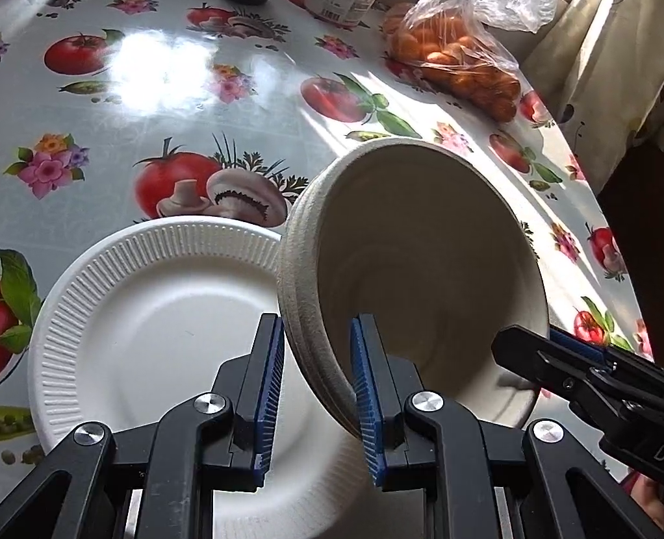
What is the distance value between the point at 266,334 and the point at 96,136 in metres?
0.220

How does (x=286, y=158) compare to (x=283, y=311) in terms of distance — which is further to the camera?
(x=286, y=158)

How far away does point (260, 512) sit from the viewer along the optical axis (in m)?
0.162

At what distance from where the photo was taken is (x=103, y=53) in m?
0.274

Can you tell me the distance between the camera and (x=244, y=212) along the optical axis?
0.832ft

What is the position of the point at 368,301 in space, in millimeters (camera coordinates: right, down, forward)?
(17, 15, 183)

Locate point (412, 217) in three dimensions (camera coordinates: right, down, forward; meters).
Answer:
(0.038, -0.024, 0.183)

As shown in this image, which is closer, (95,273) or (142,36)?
(95,273)

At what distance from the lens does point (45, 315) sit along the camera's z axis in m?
0.143

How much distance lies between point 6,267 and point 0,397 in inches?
2.92

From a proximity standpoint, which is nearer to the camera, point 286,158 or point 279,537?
point 279,537

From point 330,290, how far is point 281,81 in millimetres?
260

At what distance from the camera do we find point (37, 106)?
0.729 feet

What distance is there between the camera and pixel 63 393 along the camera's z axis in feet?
0.439

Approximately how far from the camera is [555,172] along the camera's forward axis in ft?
1.605

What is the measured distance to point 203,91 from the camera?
11.74 inches

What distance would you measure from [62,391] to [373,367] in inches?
5.11
